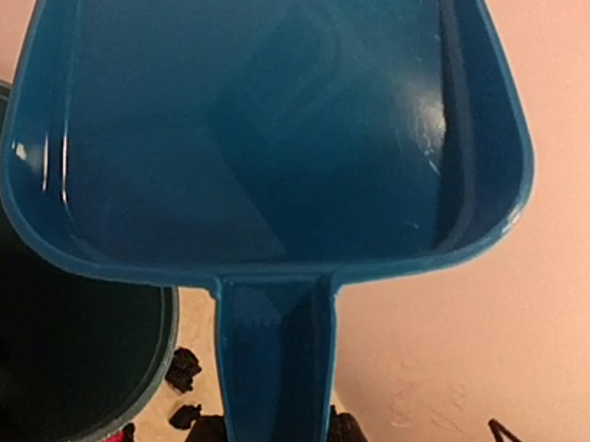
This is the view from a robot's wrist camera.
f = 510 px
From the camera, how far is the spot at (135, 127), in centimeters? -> 11.7cm
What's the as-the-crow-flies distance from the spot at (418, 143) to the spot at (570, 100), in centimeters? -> 71.7cm
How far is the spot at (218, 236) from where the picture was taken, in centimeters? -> 11.5cm
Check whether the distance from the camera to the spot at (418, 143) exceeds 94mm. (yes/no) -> yes
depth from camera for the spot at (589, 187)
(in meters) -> 0.691m
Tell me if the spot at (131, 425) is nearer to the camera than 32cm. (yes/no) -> no
